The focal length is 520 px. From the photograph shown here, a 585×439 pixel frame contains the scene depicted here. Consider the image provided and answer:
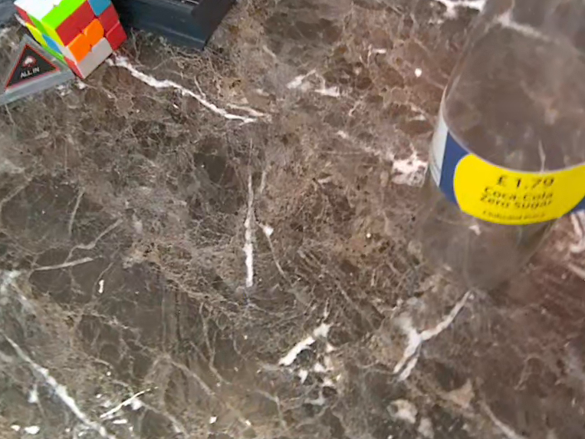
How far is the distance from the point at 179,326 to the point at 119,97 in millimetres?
202

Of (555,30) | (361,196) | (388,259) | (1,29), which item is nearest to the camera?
(555,30)

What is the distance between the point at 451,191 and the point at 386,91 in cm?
17.5

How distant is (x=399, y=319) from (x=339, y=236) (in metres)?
0.067

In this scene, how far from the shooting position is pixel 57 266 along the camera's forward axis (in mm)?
373

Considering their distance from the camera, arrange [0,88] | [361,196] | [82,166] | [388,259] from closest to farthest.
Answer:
[388,259], [361,196], [82,166], [0,88]

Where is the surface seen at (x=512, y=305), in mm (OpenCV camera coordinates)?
(138, 51, 332)

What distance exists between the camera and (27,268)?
0.375 meters

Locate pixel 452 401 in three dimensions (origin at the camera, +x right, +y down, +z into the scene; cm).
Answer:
(9.4, 10.1, 31.0)

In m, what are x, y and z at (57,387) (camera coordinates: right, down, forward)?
(-0.156, 0.104, 0.335)

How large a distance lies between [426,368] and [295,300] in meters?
0.091

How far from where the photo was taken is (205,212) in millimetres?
381

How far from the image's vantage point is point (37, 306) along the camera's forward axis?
36.1cm

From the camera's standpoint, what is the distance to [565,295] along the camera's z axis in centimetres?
33.1

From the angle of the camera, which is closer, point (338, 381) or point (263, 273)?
point (338, 381)

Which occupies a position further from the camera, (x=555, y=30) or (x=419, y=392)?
(x=419, y=392)

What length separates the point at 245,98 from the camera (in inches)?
16.66

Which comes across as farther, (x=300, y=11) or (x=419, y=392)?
(x=300, y=11)

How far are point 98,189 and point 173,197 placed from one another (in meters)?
0.063

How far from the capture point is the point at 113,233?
0.381 m

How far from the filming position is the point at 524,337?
322mm

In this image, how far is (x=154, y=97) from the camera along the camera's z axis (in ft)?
1.426

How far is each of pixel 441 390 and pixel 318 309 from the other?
0.286 feet
